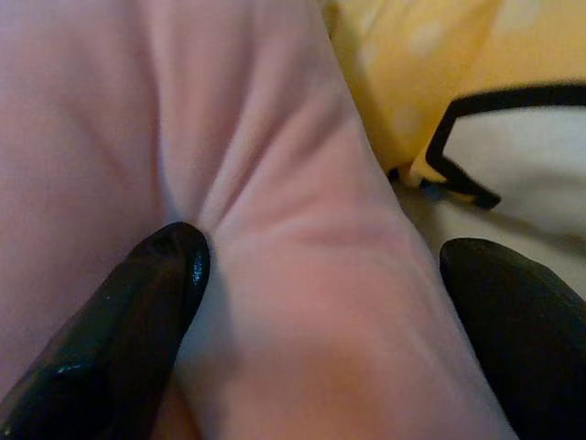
**Question:** Estimate the camera's range to the spot at pixel (246, 257). Give it in mm. A rough figure will do. Leave out the unit.
**Answer:** 93

**Question:** What distance is the spot at pixel (570, 332) from the camera at? Give it in mm. A rough figure will do. Leave out the unit.
**Answer:** 62

**Question:** distance camera the spot at pixel (307, 180)
Give it in mm. A rough figure will do. Leave out the unit.
**Answer:** 95

